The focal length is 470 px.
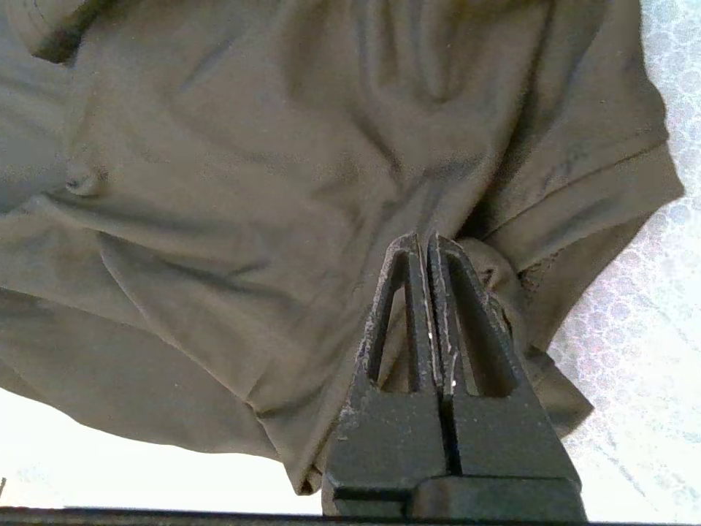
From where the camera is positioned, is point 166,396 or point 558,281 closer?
point 558,281

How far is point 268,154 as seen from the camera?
0.609 ft

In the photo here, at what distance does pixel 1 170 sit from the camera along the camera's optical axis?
248 mm

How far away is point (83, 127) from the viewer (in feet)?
0.703

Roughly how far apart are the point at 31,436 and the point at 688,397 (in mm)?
346

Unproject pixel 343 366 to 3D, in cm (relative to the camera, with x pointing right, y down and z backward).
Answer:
(-0.3, 4.3, -19.5)

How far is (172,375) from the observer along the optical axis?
0.236m

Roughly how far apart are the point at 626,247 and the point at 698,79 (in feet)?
0.187

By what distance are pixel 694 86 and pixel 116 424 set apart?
0.942ft

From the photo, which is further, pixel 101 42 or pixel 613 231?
pixel 101 42

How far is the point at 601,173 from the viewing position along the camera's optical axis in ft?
0.449

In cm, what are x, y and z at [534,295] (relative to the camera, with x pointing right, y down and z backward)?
(6.2, 1.1, -15.5)

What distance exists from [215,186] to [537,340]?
14.0 centimetres

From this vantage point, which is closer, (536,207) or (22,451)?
(536,207)

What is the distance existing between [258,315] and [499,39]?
13.8cm

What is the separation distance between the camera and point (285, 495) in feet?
0.761

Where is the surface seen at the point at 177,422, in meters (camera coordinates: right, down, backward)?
(-0.084, 0.078, -0.237)

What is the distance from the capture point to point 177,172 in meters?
0.205

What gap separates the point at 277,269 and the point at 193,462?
0.408 ft

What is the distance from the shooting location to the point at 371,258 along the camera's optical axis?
0.183 metres

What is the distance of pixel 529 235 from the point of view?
0.500 feet

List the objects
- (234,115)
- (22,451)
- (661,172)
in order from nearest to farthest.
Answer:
(661,172) < (234,115) < (22,451)

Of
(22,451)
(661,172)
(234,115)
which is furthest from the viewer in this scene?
(22,451)
